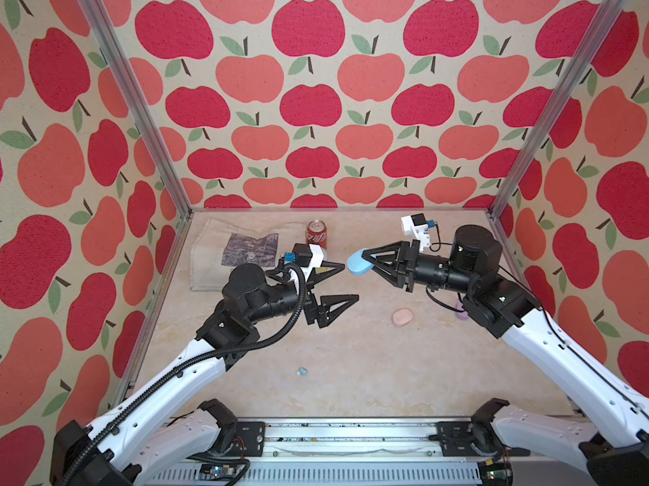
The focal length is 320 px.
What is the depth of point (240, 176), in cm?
117.9
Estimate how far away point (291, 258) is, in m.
0.54
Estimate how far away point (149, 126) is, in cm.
99.6
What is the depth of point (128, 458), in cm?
42.1
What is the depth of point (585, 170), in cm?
84.4
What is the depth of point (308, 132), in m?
1.05
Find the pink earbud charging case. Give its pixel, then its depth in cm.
(400, 317), 92.8 cm
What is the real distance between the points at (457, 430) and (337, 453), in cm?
29.0
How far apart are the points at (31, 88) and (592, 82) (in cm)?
127.2
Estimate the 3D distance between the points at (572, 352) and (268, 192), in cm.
101.3
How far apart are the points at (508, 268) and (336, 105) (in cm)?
76.5
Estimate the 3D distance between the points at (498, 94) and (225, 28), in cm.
78.1
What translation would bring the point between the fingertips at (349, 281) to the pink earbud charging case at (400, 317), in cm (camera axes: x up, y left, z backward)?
-14.3, -17.1, -30.3
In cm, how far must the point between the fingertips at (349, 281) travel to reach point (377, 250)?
7.9
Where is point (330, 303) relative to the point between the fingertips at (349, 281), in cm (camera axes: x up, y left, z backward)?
-2.9, 3.8, 6.8
